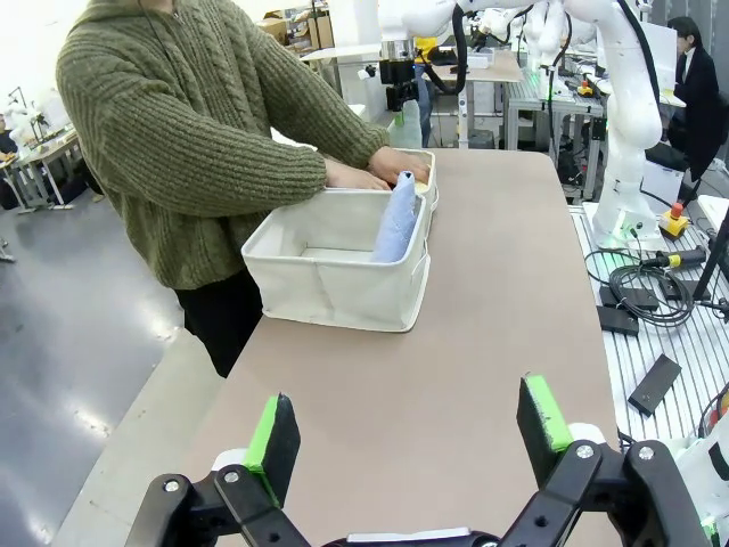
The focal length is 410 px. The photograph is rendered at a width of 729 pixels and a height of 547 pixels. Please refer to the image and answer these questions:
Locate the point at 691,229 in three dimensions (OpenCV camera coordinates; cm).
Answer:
(101.6, -14.8, 97.4)

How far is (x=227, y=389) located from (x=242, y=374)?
0.117 ft

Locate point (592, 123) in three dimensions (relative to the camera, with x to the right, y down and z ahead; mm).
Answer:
(1478, -986, 2226)

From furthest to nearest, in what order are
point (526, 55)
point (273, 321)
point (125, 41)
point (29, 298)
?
point (526, 55) > point (29, 298) > point (273, 321) > point (125, 41)

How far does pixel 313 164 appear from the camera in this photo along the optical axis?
69.1 cm

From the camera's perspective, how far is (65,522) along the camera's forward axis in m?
1.187

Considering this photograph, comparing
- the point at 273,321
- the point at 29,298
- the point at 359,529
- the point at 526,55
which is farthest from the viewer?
the point at 526,55

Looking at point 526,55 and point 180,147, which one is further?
point 526,55

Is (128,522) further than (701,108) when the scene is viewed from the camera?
No

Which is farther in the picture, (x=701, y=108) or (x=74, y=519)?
(x=701, y=108)

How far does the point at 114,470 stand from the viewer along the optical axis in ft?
4.613

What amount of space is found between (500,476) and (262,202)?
542mm

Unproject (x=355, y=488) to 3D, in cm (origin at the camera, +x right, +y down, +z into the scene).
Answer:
(-0.7, 26.4, 47.3)

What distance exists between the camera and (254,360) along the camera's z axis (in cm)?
66.0

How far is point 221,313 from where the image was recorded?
0.898 m

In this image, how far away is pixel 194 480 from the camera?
49.4 cm

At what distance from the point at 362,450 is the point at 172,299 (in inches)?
84.38

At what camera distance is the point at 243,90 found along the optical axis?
2.410ft

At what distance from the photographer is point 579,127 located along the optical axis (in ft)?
8.814

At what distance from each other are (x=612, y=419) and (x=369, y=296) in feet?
1.350

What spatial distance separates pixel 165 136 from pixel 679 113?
3069mm

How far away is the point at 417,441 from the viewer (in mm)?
516

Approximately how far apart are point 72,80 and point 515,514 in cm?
85.1
